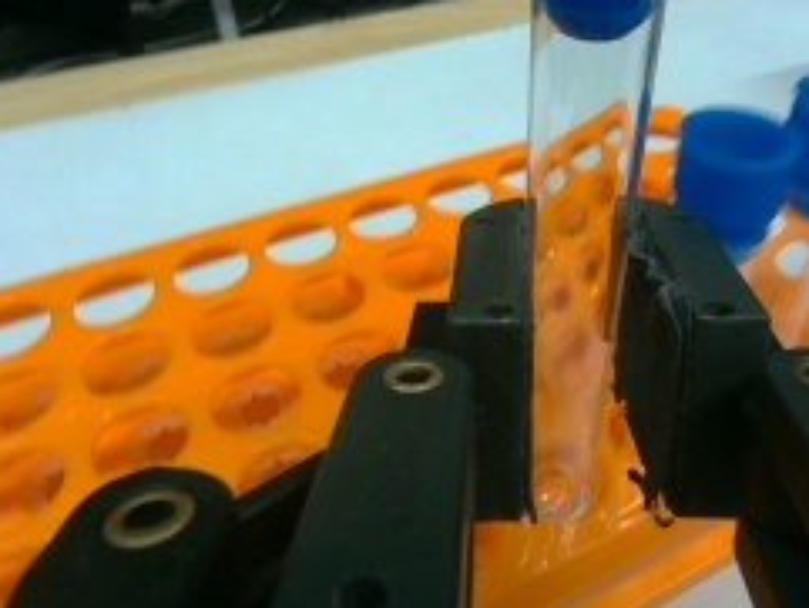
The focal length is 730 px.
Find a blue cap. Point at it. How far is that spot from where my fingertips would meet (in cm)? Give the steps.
Where the fingertips would meet: pixel (568, 288), depth ≈ 11.4 cm
Blue cap: pixel (736, 159), depth ≈ 9.5 cm
Ahead = object depth - fingertip depth = 9.5 - 11.4 = -1.9 cm
Right of the fingertips ≈ 2.0 cm
Down from the fingertips ≈ -1.8 cm
Total distance = √(ahead² + right² + down²) = √((-1.9)² + 2.0² + (-1.8)²) = 3.3 cm
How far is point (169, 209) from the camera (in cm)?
27.5
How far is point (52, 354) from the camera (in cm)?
15.8
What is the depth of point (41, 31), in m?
1.57
